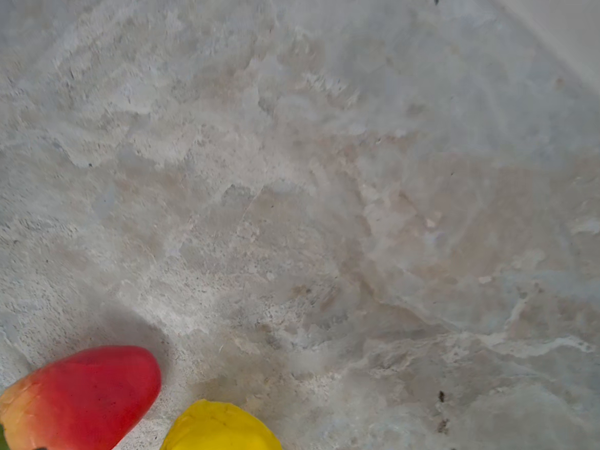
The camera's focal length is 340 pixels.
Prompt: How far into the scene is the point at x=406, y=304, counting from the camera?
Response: Approximately 25.6 centimeters

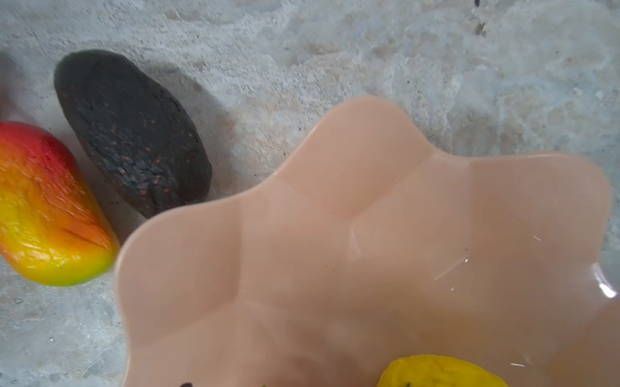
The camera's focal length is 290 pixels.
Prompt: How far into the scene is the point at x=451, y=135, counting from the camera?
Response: Approximately 19.3 centimeters

